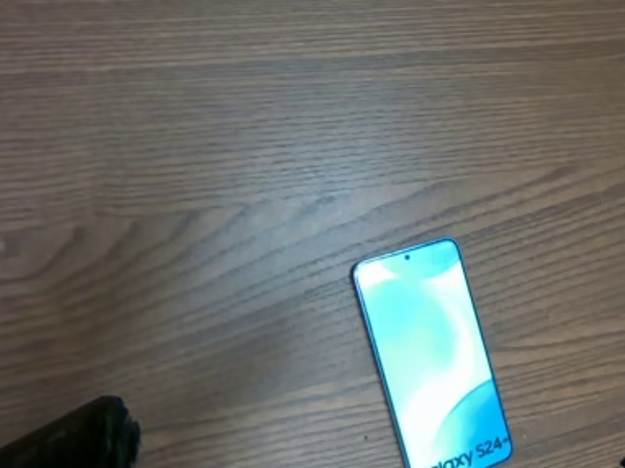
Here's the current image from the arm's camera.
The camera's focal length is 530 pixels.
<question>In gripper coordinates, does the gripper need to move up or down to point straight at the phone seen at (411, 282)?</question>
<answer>Down.</answer>
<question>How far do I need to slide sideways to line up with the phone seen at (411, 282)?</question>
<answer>1.3 cm to the right.</answer>
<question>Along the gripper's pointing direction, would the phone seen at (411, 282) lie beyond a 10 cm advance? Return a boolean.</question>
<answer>True</answer>
